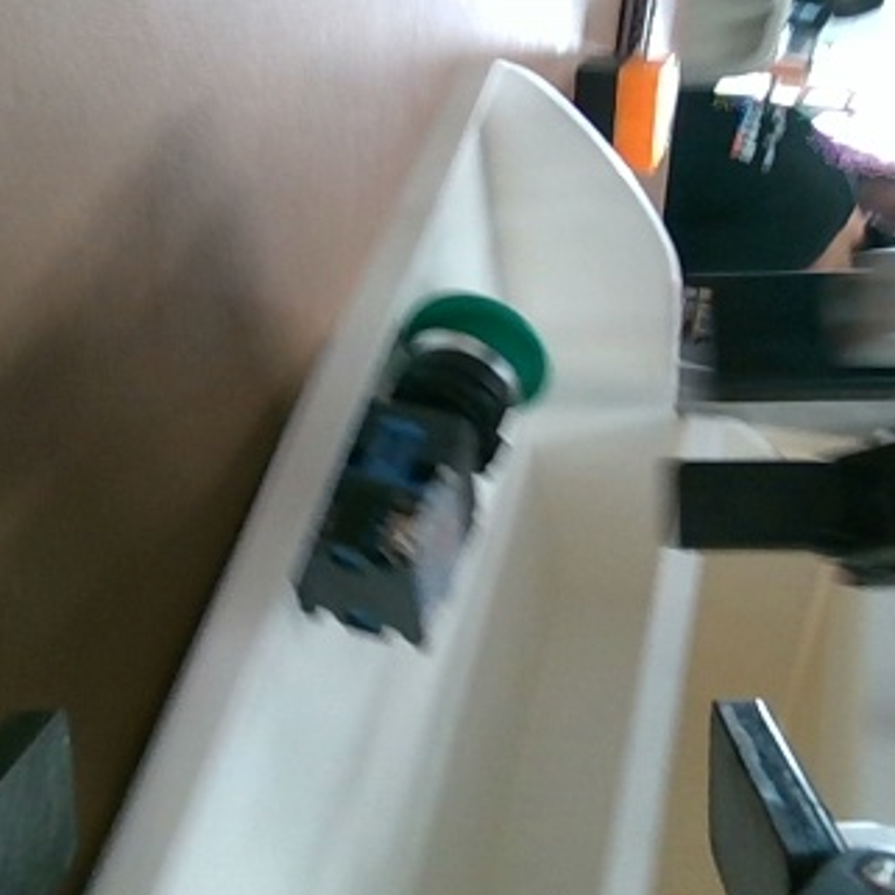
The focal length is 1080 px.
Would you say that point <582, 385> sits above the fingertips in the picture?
Yes
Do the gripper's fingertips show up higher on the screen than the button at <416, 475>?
No
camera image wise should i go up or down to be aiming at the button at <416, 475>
Up
